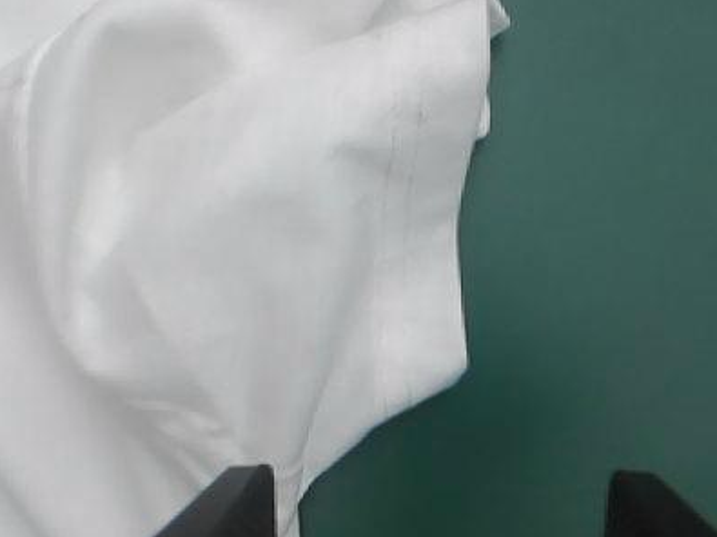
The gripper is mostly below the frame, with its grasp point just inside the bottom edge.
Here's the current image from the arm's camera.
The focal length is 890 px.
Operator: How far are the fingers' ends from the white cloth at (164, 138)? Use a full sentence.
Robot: From the end effector fingertips to the white cloth it is 0.150 m.
